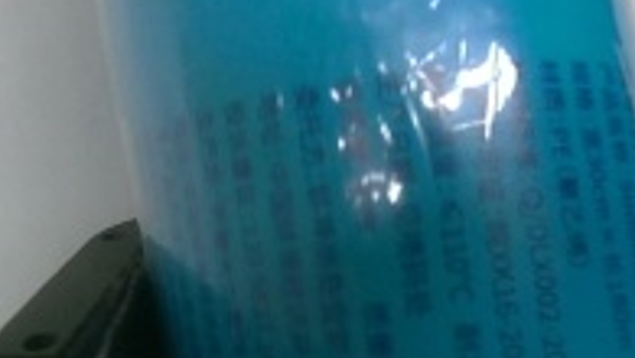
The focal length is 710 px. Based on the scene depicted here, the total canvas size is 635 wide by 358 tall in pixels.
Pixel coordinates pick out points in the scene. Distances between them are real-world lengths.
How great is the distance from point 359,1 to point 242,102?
0.045 feet

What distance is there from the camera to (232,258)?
0.065 metres

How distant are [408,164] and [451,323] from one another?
0.045 ft

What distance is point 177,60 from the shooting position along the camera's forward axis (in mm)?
68

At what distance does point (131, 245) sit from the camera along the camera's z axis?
84 mm

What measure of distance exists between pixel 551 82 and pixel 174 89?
3.5cm

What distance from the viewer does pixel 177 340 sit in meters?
0.071

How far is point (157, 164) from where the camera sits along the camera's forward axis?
0.234ft

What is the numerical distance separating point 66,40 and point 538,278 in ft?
0.260

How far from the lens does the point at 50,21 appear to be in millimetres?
107

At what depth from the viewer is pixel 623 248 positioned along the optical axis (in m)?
0.063

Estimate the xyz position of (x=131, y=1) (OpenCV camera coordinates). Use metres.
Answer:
(-0.018, -0.018, 0.072)

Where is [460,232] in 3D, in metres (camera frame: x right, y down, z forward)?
(0.012, 0.005, 0.059)

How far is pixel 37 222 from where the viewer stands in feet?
0.336

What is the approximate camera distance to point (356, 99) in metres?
0.061

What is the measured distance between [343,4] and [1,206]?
0.210ft

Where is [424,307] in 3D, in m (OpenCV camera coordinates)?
(0.009, 0.011, 0.059)
